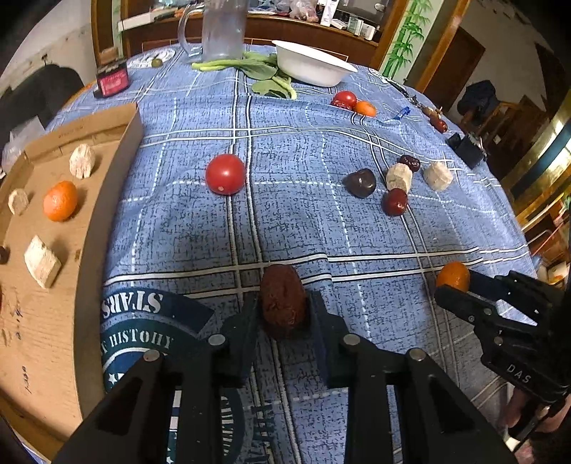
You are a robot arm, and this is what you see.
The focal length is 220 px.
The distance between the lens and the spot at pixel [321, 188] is 181 mm.
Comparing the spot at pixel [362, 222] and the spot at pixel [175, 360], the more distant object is the spot at pixel [362, 222].
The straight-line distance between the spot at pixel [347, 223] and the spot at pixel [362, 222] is 15 mm.
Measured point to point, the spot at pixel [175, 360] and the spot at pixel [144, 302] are 62 mm apart.
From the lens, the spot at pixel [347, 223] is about 168 mm away.
